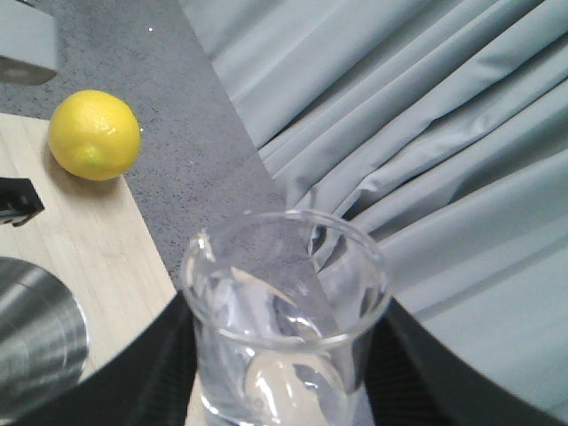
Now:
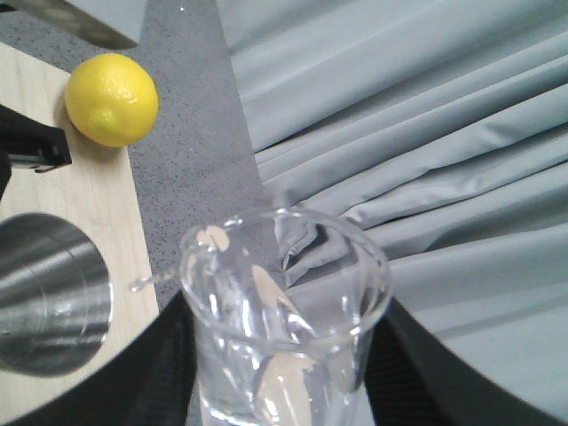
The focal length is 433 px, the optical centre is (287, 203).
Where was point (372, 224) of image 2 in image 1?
[387, 190]
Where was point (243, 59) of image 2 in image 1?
[224, 60]
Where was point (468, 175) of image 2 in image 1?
[473, 116]
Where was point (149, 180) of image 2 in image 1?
[155, 202]
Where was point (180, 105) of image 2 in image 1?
[170, 122]
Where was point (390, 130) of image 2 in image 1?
[384, 92]
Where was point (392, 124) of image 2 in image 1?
[384, 85]
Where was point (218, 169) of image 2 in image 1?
[223, 174]
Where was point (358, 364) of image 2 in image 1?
moved
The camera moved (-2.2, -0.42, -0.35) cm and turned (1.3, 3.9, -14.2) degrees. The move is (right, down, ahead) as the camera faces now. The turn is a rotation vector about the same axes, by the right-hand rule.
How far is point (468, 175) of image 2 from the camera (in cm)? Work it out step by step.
In image 1: (473, 116)
Lens distortion: small
Without the rotation = (473, 116) rotated by (-1.3, -3.9, 14.2) degrees = (453, 171)
Disparity in x = 453 - 468 = -15 px
Pixels from centre = 453 - 287 = 166 px
Depth = (focal length × move right - pixels from centre × move ahead) / disparity = (433 × (-2.2) - 166 × (-0.35)) / (-15) = (-952.6 - (-58.1)) / (-15) = -894.5 / (-15) = 59.6 cm
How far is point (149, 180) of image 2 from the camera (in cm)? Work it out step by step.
In image 1: (155, 202)
Lens distortion: small
Without the rotation = (155, 202) rotated by (-1.3, -3.9, 14.2) degrees = (126, 175)
Disparity in x = 126 - 149 = -23 px
Pixels from centre = 126 - 287 = -161 px
Depth = (focal length × move right - pixels from centre × move ahead) / disparity = (433 × (-2.2) - (-161) × (-0.35)) / (-23) = (-952.6 - 56.35) / (-23) = -1008.95 / (-23) = 43.9 cm
